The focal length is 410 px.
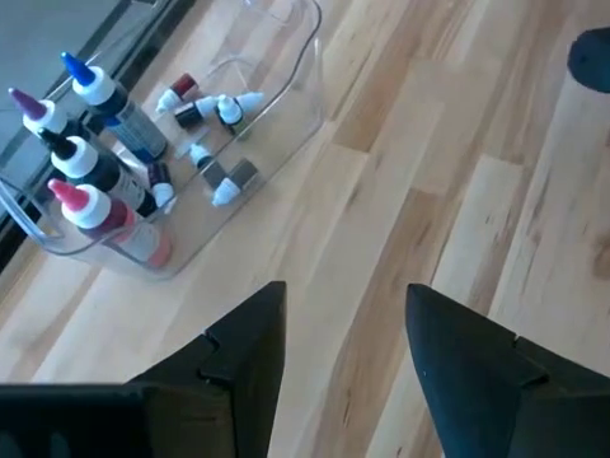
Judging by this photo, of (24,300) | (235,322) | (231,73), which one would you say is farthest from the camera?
(231,73)

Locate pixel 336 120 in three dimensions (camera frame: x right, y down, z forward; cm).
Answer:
(2.9, -10.2, 38.9)

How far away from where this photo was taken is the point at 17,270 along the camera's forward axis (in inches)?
15.18

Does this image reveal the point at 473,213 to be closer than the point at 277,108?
Yes

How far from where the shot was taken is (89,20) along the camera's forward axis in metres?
1.898

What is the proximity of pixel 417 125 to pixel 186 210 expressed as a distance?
0.734 feet

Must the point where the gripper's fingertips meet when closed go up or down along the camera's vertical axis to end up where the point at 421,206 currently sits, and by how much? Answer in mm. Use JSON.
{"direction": "up", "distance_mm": 38}

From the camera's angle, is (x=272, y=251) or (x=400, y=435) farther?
(x=272, y=251)

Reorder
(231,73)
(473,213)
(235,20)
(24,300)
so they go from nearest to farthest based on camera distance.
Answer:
(473,213) → (24,300) → (231,73) → (235,20)

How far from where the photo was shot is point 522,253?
1.008 feet

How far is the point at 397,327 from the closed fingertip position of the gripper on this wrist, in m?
0.208

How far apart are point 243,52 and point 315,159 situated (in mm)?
165

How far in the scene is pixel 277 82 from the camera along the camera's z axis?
422 millimetres

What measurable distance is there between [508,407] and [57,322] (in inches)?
15.19

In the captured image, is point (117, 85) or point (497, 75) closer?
point (117, 85)

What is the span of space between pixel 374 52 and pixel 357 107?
0.070 m

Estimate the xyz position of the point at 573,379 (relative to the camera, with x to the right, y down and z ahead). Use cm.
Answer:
(4.0, 2.2, 5.9)

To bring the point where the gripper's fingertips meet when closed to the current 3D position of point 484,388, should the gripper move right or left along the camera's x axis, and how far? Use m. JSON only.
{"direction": "right", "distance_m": 0.017}

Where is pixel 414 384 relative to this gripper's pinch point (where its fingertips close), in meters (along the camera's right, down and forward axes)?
(0.064, 0.089, 0.176)

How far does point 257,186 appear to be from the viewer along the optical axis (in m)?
0.375

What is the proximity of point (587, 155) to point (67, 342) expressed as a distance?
45.7 centimetres

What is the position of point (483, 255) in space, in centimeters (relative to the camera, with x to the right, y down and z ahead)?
(13.7, 2.0, 31.2)

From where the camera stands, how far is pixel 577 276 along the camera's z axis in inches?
11.55

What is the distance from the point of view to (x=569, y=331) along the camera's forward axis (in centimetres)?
28.0

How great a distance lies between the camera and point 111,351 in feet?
1.102

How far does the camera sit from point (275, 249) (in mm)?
346

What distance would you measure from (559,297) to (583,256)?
1.49 inches
